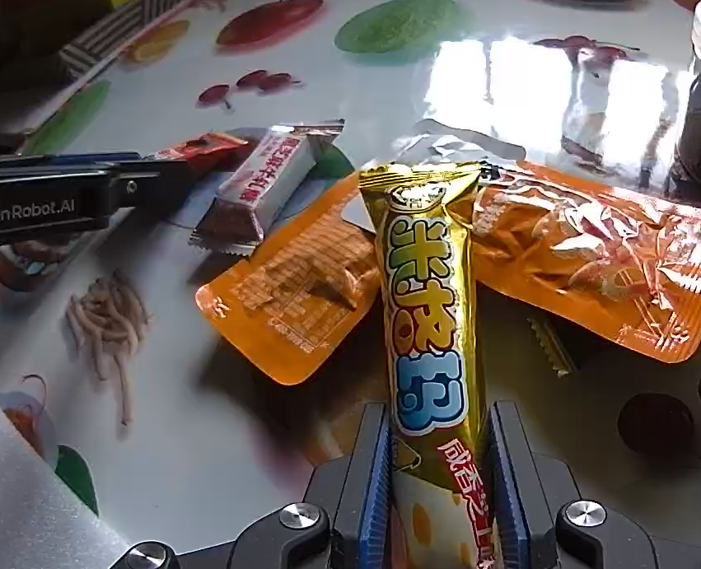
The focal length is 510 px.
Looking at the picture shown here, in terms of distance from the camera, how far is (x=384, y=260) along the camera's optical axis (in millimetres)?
130

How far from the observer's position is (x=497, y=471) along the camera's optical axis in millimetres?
96

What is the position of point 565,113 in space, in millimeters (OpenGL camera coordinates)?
(90, 74, -194)

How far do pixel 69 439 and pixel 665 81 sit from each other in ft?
0.98

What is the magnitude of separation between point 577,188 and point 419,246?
0.06m

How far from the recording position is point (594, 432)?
0.12 metres

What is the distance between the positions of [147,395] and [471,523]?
0.391 feet

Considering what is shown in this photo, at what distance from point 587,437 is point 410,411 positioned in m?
0.05

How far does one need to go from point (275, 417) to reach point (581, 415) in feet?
0.28

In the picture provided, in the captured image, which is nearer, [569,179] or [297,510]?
[297,510]

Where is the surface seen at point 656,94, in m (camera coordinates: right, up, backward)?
(0.136, 0.089, -0.189)

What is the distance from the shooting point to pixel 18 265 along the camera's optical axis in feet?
0.80

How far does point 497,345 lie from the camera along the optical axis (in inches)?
5.48

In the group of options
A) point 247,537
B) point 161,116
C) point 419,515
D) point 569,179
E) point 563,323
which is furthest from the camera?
point 161,116

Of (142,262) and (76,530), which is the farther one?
(142,262)

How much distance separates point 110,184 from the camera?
0.488 ft

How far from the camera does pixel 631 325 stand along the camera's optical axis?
104 millimetres

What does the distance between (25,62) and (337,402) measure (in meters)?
0.59

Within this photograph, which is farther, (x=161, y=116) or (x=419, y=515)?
(x=161, y=116)

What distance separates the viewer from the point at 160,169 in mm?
202

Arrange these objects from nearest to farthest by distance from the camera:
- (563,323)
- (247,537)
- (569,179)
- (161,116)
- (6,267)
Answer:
(247,537) → (563,323) → (569,179) → (6,267) → (161,116)

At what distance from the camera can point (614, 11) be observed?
24.6 cm

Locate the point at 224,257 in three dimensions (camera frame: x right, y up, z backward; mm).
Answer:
(-49, 10, -193)
